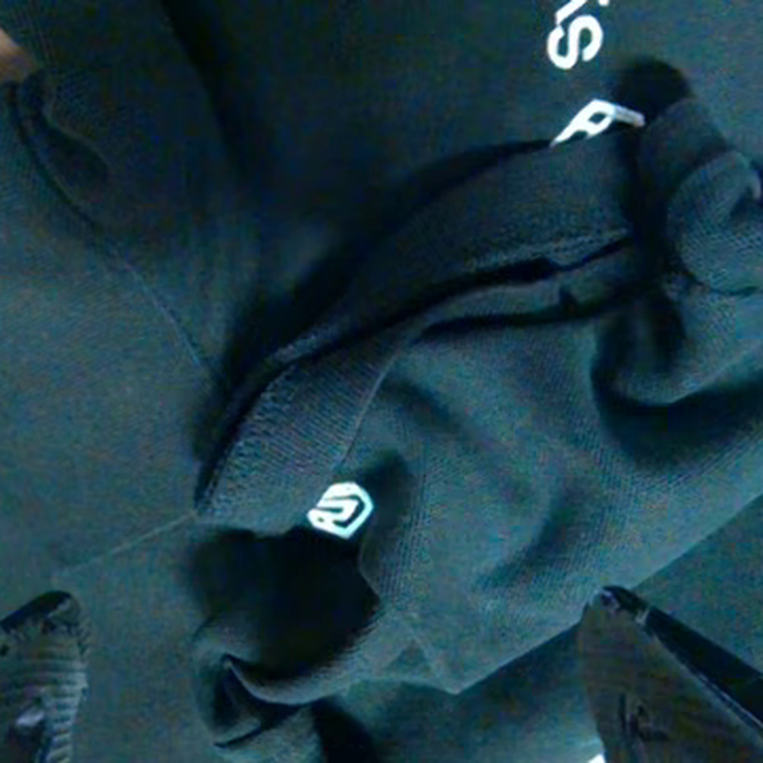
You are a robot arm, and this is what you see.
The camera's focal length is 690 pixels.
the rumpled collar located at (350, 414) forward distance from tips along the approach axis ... 4.5 cm
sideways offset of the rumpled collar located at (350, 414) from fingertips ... 0.4 cm right
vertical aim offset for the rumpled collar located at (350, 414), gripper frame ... 0.9 cm up
